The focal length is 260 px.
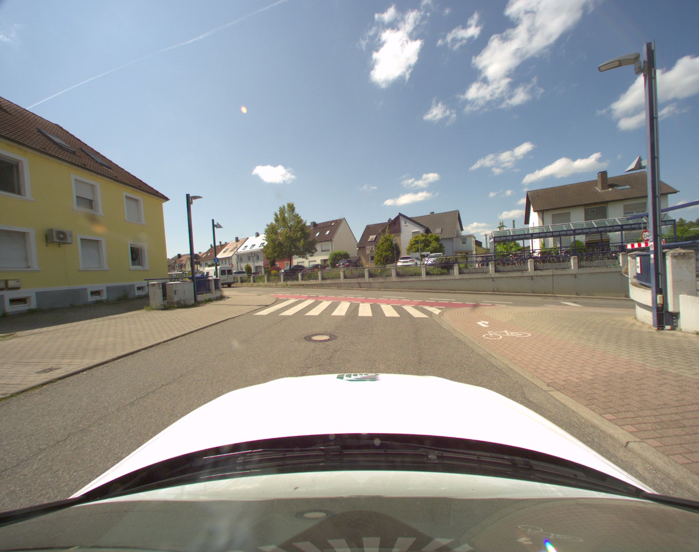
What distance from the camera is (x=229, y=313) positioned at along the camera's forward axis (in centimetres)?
1006

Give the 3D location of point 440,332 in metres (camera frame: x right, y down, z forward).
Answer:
(2.21, 1.47, 6.72)

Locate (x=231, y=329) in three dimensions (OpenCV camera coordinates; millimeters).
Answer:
(-3445, 1516, 7330)

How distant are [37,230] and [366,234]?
41115 millimetres

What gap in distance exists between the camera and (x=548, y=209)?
33353 millimetres

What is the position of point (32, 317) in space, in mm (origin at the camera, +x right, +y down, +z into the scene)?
(-12373, 1624, 10043)

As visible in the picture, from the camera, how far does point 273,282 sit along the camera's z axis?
96.2 ft

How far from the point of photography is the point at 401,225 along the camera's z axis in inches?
1694

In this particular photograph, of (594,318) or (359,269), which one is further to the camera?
(359,269)

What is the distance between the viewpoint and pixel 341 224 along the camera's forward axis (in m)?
54.4

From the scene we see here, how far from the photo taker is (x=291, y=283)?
27990mm

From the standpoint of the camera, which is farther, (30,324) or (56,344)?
(30,324)

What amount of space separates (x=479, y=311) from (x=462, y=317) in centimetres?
152

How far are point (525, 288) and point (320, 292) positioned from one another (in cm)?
1538

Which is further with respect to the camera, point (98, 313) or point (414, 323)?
point (98, 313)

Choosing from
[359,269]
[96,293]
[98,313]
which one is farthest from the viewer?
[359,269]

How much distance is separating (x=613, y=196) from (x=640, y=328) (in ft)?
121

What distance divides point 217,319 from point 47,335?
12.6 ft

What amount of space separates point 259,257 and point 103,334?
6186 cm

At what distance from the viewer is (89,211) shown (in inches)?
563

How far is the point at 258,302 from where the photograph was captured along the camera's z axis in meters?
13.7

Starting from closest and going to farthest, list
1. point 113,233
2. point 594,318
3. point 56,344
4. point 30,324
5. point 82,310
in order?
point 56,344, point 594,318, point 30,324, point 82,310, point 113,233

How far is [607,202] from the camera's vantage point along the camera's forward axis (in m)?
30.9
